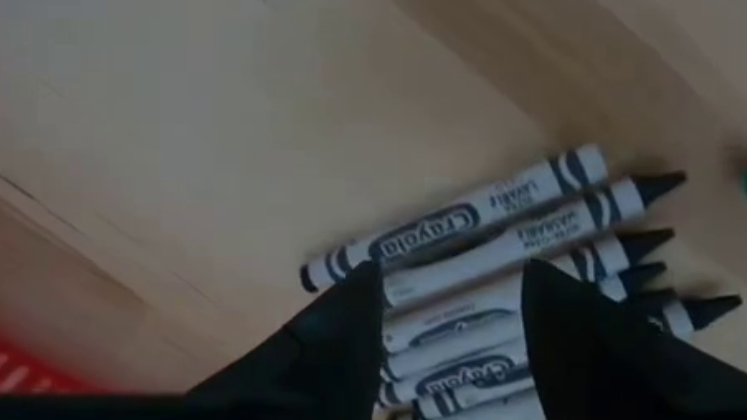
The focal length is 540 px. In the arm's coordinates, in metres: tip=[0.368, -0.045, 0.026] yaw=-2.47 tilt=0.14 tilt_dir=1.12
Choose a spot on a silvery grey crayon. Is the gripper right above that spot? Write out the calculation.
Silvery grey crayon: at (566, 174)
Where the gripper would land: (461, 217)
Offset right in the picture ≈ 0.024 m
Offset up in the picture ≈ 0.013 m
Picture right, in the arm's axes = (cos(yaw), sin(yaw)) = (cos(-2.47), sin(-2.47)) = (-0.783, -0.622)
Picture up, in the arm's axes = (-sin(yaw), cos(yaw)) = (0.622, -0.783)
Move = offset right × picture right + offset up × picture up = 0.024 × (-0.783, -0.622) + 0.013 × (0.622, -0.783) = (-0.011, -0.025) m
New position = tip + move = (0.368, -0.045) + (-0.011, -0.025) = (0.357, -0.070) m
Length of the move = √((-0.011)² + (-0.025)²) = 0.027 m
Lined up (within 0.02 m)? 0.027 ≥ 0.02, so no
